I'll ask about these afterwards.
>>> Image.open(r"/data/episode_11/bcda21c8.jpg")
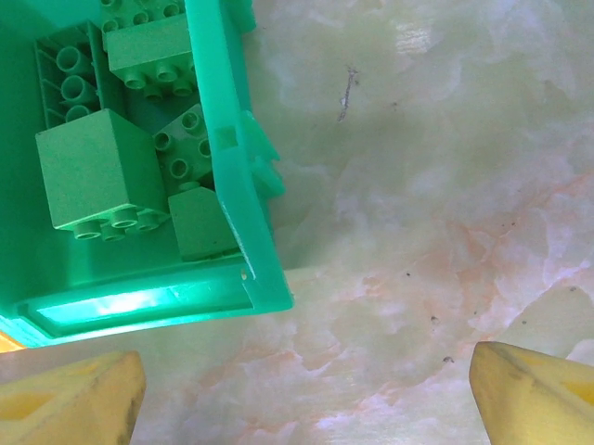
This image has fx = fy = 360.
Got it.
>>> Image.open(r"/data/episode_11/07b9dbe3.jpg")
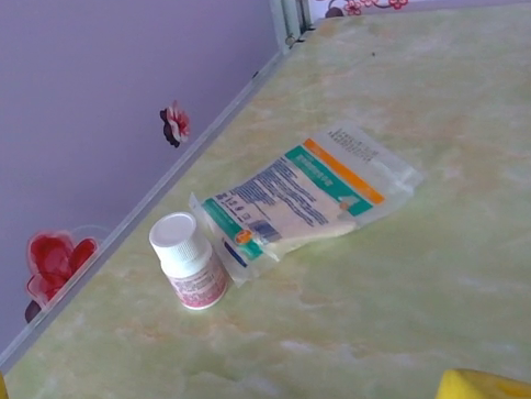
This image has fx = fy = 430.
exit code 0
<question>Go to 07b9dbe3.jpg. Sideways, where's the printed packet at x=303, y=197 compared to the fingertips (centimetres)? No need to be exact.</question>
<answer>My estimate is 5cm to the right.</answer>
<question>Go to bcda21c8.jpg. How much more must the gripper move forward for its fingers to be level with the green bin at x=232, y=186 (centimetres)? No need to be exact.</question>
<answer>3cm ahead.</answer>
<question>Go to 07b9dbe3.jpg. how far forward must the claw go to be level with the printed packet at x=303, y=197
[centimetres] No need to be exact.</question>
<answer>18cm along the approach axis.</answer>
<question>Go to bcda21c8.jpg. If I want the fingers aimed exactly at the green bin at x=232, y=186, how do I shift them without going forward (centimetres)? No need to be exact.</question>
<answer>Needs 2cm to the left and 4cm up to point at the green bin at x=232, y=186.</answer>
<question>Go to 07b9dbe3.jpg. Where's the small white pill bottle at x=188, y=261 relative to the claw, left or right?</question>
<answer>Should be left.</answer>
